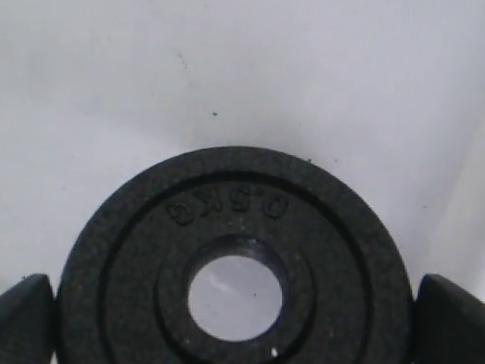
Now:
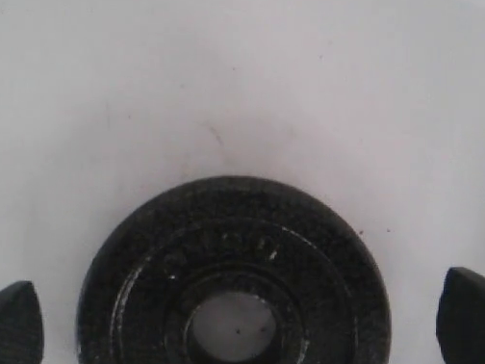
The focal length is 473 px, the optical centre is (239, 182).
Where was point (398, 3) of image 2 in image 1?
out of view
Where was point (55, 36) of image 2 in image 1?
out of view
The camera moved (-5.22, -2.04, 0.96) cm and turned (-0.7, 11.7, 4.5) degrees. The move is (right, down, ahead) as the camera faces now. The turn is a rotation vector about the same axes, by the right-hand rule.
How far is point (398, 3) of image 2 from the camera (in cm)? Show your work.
Match in image 1: out of view, so can't triangulate
Depth by eye ≈ 13.3 cm
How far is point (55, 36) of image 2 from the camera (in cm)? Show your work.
Match in image 1: out of view, so can't triangulate
Depth by eye ≈ 13.2 cm
